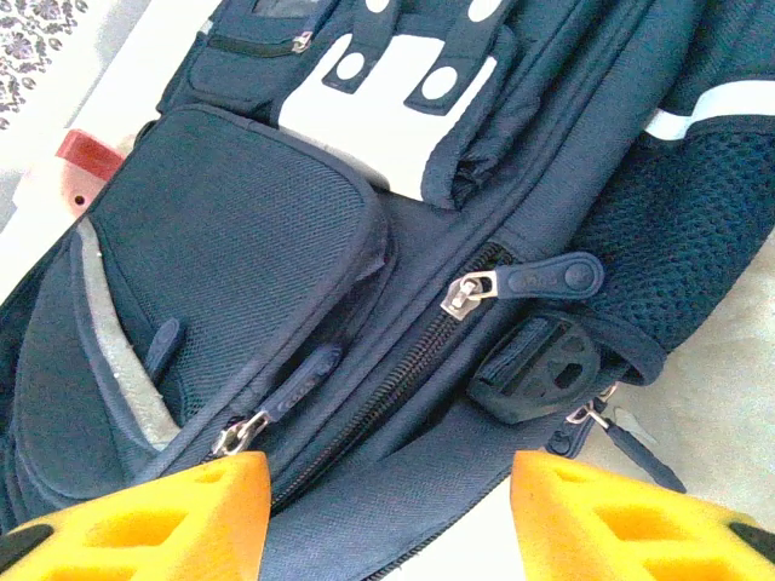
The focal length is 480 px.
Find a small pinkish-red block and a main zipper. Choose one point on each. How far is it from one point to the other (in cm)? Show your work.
Small pinkish-red block: at (87, 164), depth ≈ 40.4 cm
Main zipper: at (399, 375), depth ≈ 14.2 cm
Offset across the image ≈ 29.4 cm
Depth offset = 40.4 - 14.2 = 26.2 cm
Total distance = sqrt(offset across the image^2 + depth offset^2) = sqrt(29.4^2 + 26.2^2) = 39.4 cm
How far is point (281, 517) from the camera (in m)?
0.134
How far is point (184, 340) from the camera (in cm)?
17.2
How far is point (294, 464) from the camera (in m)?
0.139
